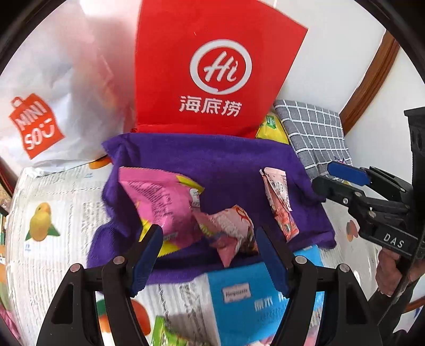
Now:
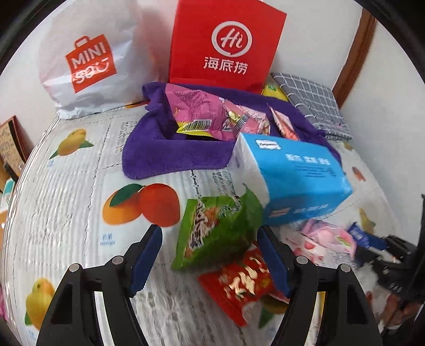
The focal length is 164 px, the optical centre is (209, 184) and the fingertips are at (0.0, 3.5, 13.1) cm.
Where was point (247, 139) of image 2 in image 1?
[213, 289]
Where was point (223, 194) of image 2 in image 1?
[189, 311]
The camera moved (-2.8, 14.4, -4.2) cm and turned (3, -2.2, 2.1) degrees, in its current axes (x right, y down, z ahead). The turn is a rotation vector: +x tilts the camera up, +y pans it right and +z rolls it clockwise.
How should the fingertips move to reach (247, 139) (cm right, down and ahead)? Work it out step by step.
Same point in image 1: (213, 289)
Lens distortion: too large to triangulate
Depth by eye ≈ 16.0 cm
Right of the camera ≈ 4.0 cm
Down from the camera ≈ -4.6 cm
From the fingertips = (right, down, depth) − fingertips = (4.0, -4.6, 16.0) − (0.0, 3.5, 13.1) = (4.0, -8.1, 2.9) cm
Is that point where the fingertips would close? no
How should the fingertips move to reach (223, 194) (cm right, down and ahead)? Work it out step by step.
Same point in image 1: (189, 311)
Lens distortion: too large to triangulate
Depth by eye ≈ 18.4 cm
Right of the camera = (x − centre x) × depth / focal length = (223 − 209) × 18.4 / 164 = 1.6 cm
Down from the camera = (y − centre y) × depth / focal length = (194 − 184) × 18.4 / 164 = 1.1 cm
From the fingertips = (right, down, depth) − fingertips = (1.6, 1.1, 18.4) − (0.0, 3.5, 13.1) = (1.6, -2.4, 5.3) cm
Is that point where the fingertips would close? no
